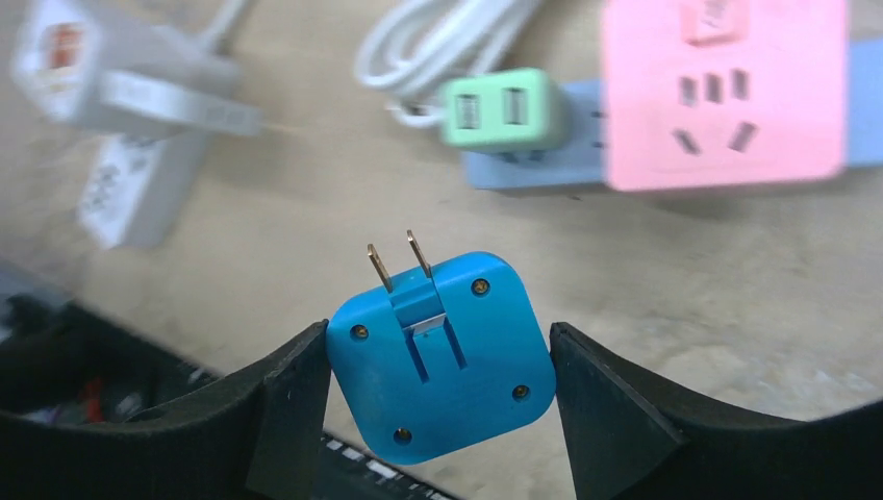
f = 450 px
- What's the remaining forward stroke to the pink socket cube at column 725, row 68? Tell me briefly.
- Roughly 3.8 cm ahead of the tips.
- What depth does the camera see the green plug at column 507, row 117 at? Tell me briefly.
- 16.1 cm.
- So is the pink socket cube at column 725, row 68 left of the fingers, or right of them? Tell me briefly.
- right
- Sideways adjustment for the green plug at column 507, row 117? Tell me briefly.
- Maybe 2.3 cm right.
